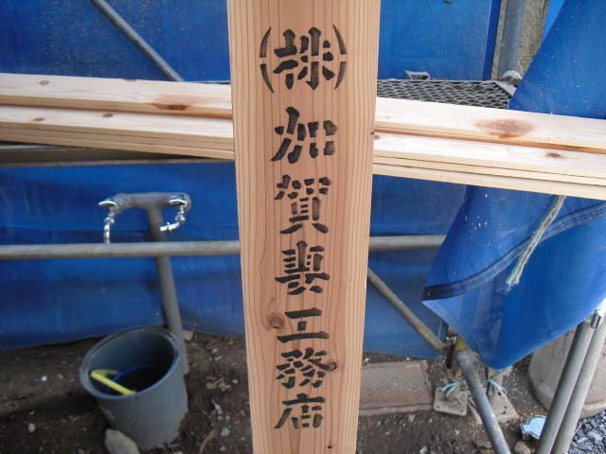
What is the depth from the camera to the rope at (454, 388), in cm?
220.4
